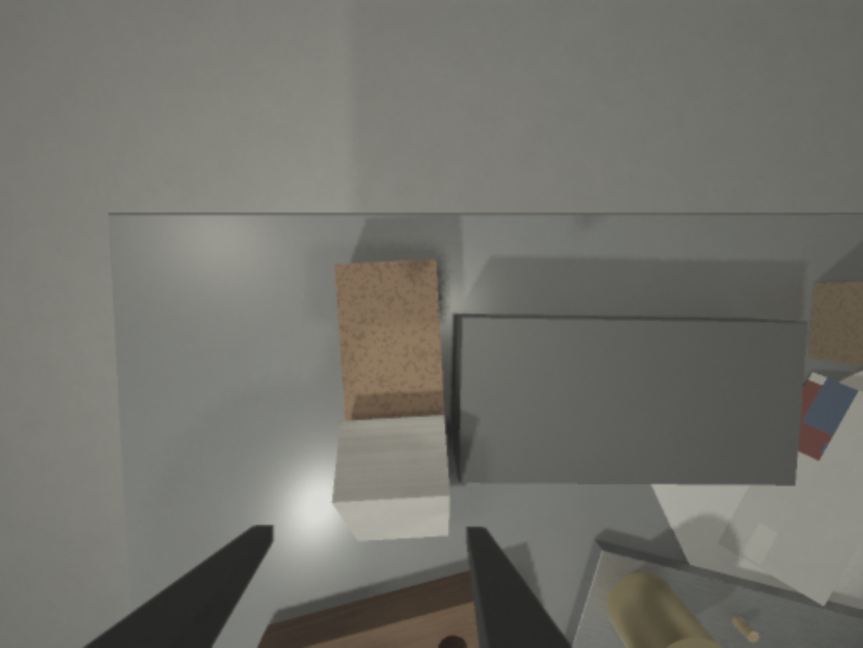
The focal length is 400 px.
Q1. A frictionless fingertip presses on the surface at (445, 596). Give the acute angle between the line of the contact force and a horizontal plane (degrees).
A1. 0 degrees

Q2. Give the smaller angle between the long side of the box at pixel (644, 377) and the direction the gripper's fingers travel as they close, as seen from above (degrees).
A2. 0 degrees

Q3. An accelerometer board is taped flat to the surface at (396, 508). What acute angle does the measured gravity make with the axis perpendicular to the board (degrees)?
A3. 45 degrees

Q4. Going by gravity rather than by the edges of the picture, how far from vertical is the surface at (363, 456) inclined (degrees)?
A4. 45 degrees

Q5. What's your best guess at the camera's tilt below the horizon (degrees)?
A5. 86 degrees

